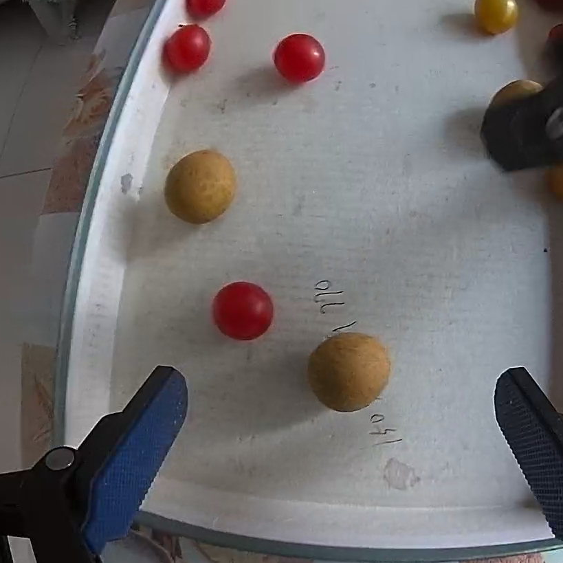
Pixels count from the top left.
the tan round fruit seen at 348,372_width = 2.7 cm
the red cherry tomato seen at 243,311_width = 2.1 cm
